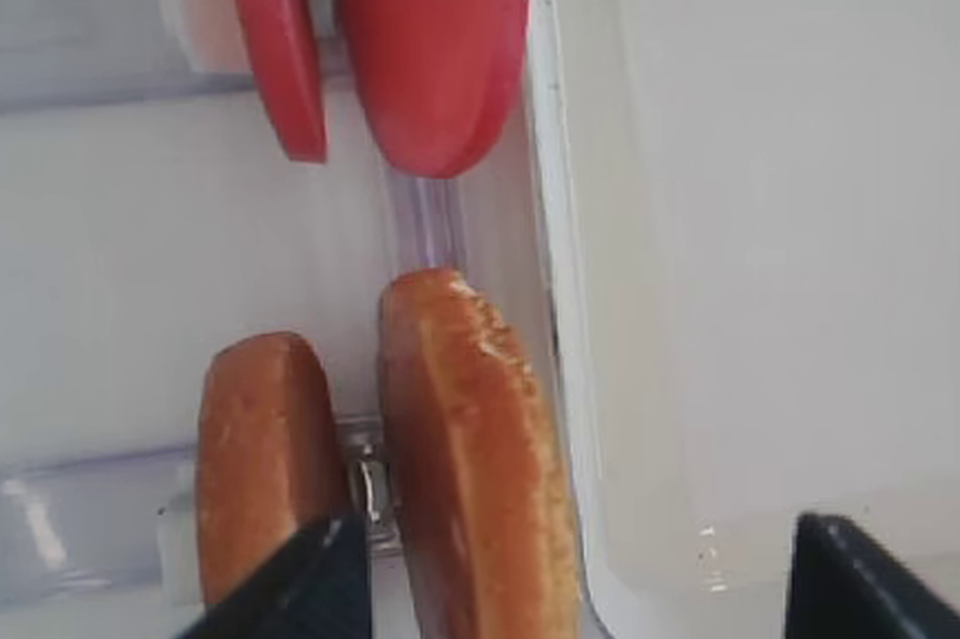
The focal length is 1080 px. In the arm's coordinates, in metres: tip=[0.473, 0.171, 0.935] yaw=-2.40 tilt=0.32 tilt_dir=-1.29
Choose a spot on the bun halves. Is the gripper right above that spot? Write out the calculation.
Bun halves: at (478, 500)
Where the gripper would land: (524, 448)
Error right in the picture ≈ -0.007 m
Error up in the picture ≈ -0.008 m
Picture right, in the arm's axes = (cos(yaw), sin(yaw)) = (cos(-2.40), sin(-2.40)) = (-0.737, -0.675)
Picture up, in the arm's axes = (-sin(yaw), cos(yaw)) = (0.675, -0.737)
Move = error right × picture right + error up × picture up = -0.007 × (-0.737, -0.675) + (-0.008) × (0.675, -0.737) = (0.000, 0.011) m
Target = tip + move = (0.473, 0.171) + (0.000, 0.011) = (0.473, 0.182) m
Length of the move = √(0.000² + 0.011²) = 0.011 m
Lined up (within 0.02 m)? 0.011 < 0.02, so yes
